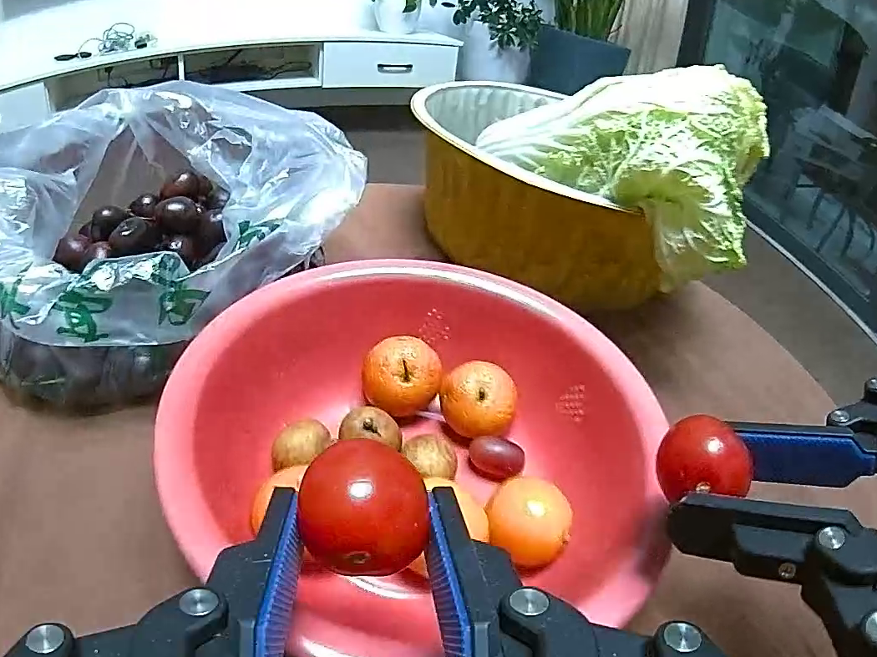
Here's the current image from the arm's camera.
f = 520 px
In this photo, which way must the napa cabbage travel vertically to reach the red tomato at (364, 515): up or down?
down
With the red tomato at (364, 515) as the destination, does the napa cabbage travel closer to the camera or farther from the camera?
closer
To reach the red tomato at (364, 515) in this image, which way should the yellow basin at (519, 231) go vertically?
down
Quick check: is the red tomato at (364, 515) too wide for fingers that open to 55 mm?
No
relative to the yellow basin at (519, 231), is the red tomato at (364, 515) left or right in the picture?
left
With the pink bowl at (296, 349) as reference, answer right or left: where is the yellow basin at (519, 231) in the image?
right
